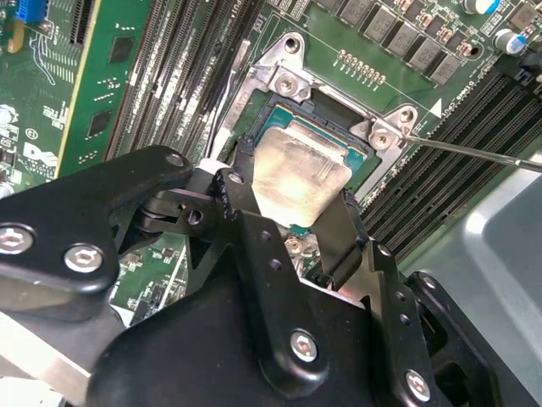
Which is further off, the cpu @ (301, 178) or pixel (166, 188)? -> The cpu @ (301, 178)
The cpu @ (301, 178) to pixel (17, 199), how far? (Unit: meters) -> ~0.10 meters
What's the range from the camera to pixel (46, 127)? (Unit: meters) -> ~0.15 meters
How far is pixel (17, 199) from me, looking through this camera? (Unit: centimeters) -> ~6 centimeters
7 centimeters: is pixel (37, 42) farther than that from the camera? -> Yes
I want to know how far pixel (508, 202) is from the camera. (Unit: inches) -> ~6 inches
